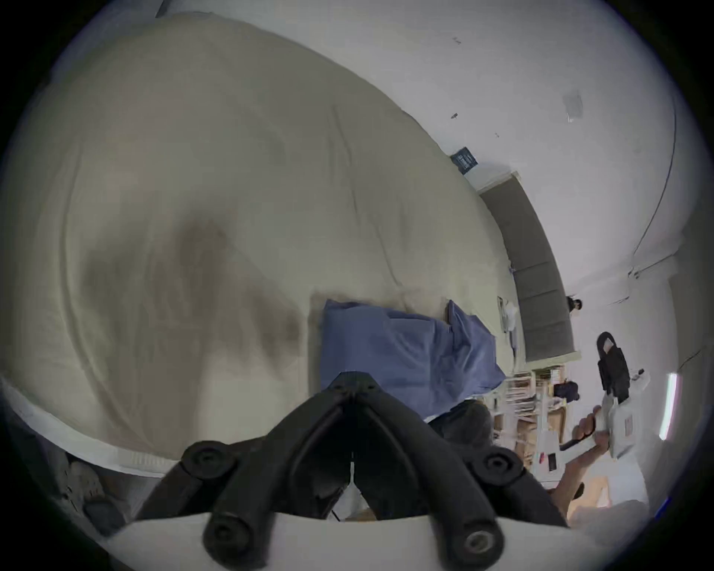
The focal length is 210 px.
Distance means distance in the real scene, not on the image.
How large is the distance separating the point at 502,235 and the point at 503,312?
571 millimetres

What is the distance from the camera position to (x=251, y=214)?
0.166m

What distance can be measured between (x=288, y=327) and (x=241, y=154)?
0.183 meters

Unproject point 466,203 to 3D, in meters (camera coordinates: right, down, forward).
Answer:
(0.450, -0.344, 0.759)

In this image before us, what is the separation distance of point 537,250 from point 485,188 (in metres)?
0.580

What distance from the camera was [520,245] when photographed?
0.937 meters

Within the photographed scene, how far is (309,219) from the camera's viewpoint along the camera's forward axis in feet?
0.679

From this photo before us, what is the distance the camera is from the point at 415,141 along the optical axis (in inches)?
23.61

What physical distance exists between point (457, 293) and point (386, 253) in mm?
229

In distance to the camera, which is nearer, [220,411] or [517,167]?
[220,411]

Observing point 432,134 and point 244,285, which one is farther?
point 432,134

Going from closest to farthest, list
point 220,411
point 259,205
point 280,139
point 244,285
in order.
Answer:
point 220,411 → point 244,285 → point 259,205 → point 280,139

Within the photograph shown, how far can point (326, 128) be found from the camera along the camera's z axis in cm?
27.8

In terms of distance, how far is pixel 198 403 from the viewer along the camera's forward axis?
0.334ft

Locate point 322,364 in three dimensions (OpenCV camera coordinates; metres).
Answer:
(-0.031, 0.068, 0.174)

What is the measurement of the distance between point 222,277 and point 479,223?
3.194 ft

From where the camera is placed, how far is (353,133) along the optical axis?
1.068 feet

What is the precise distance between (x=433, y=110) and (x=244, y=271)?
1190 millimetres

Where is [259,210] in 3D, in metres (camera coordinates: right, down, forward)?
(-0.090, -0.069, 0.172)

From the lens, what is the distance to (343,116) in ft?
1.081

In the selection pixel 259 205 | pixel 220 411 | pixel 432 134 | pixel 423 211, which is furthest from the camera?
pixel 432 134

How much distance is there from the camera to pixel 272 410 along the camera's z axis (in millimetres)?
135

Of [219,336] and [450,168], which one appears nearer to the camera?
[219,336]
